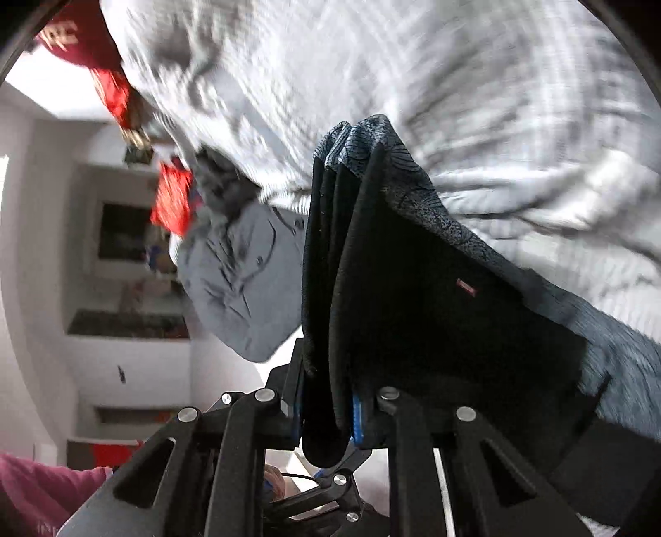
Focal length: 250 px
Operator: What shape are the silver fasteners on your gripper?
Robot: The silver fasteners are round.
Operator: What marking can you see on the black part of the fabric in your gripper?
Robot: There is a small reddish-pink rectangular mark, like a little tag, on the black fabric.
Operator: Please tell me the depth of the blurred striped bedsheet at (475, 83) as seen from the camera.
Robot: 4.4 in.
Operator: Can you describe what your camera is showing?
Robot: My black gripper is holding a dark piece of fabric with a patterned blue-grey side over pale, rumpled bedding, with a dark grey buttoned garment, red items and a white-walled room in the background, all seen sideways.
